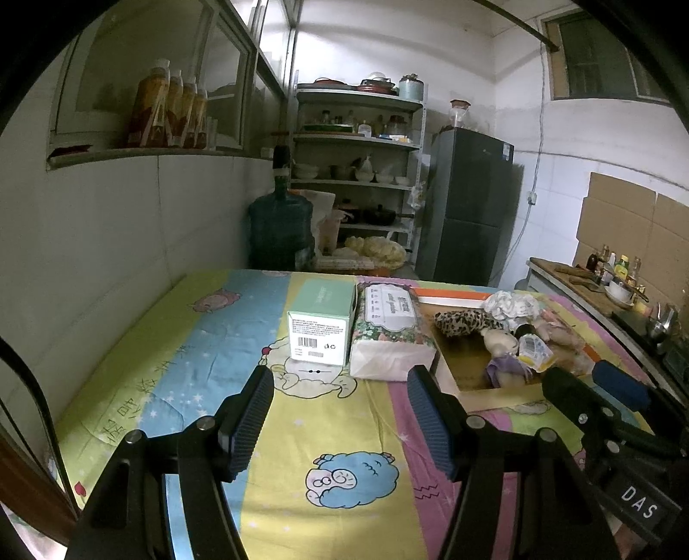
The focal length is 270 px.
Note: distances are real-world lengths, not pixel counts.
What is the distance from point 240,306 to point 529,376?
1.400 feet

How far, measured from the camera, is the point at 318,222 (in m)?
1.39

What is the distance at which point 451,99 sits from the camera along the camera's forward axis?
179.9 cm

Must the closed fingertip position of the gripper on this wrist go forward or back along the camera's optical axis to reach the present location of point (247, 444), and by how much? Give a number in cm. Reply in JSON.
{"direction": "back", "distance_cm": 5.2}

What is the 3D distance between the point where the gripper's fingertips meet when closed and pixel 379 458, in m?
0.12

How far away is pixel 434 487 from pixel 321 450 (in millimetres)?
101

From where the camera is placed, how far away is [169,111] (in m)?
0.32

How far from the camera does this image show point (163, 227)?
0.42 m

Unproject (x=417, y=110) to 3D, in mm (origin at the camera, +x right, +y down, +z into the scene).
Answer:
(621, -1585, 1711)

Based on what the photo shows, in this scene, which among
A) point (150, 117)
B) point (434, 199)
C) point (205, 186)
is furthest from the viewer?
point (434, 199)

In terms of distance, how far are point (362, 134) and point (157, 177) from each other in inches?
69.11

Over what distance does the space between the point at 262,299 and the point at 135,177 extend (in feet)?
1.03

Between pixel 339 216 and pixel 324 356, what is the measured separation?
130.8 centimetres

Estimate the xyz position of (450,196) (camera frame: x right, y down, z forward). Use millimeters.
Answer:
(804, -781, 1745)

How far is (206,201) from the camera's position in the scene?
0.60 meters

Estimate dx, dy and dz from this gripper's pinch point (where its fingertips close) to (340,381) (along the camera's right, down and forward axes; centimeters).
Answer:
(-0.2, 5.1, 14.4)

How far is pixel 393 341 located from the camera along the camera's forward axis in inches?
9.92

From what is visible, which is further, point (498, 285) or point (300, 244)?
point (498, 285)

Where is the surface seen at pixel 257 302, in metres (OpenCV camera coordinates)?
(-0.137, 0.003, 0.416)

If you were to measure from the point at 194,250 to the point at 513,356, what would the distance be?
26.20 inches

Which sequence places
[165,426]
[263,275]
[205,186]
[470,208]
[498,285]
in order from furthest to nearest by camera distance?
[498,285], [470,208], [205,186], [263,275], [165,426]

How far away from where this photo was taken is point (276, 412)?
0.23 meters

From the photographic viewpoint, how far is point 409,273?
4.461 feet

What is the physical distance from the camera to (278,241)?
102.4 cm

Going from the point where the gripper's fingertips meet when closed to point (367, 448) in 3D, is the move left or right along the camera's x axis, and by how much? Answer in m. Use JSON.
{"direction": "right", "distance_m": 0.022}

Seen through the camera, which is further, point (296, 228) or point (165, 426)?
point (296, 228)
